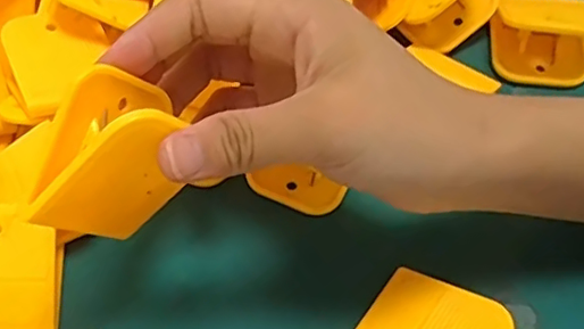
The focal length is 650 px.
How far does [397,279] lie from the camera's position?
271 mm

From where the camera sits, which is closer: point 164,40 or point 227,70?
point 164,40

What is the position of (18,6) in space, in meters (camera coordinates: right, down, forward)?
(-0.135, -0.078, 0.318)

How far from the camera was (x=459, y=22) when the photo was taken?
0.343m

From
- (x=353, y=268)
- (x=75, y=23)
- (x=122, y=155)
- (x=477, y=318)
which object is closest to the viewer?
(x=122, y=155)

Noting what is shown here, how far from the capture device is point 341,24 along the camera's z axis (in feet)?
0.673

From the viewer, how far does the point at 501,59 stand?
337mm

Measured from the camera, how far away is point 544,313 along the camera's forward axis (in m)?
0.270

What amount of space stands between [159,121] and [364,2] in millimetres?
176

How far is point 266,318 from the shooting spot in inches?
10.39

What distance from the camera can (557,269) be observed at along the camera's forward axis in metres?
0.277

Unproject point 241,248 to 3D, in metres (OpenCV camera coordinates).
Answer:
(-0.022, 0.036, 0.274)

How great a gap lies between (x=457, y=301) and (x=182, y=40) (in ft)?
0.463

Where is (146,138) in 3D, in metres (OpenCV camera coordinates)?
(-0.045, -0.008, 0.196)

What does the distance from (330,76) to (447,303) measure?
0.351 ft

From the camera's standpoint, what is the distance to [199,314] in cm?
26.6

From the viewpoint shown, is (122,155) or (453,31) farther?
(453,31)

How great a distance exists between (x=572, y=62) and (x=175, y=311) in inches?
8.97

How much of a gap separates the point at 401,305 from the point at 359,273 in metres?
0.023

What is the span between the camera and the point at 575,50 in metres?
0.335

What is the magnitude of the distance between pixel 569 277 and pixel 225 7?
18.0 centimetres

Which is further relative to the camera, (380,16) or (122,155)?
(380,16)

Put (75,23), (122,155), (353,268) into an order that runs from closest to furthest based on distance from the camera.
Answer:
(122,155) < (353,268) < (75,23)
